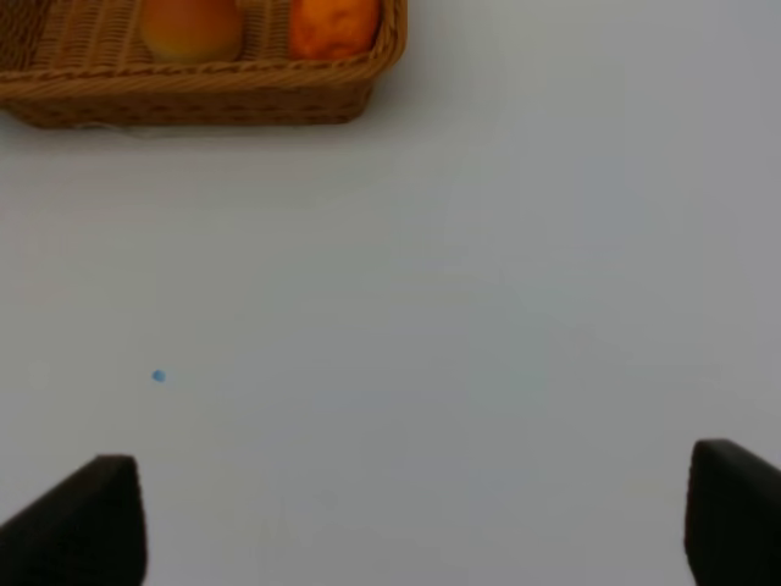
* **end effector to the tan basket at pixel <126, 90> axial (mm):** 343
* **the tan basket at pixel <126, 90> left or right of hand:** left
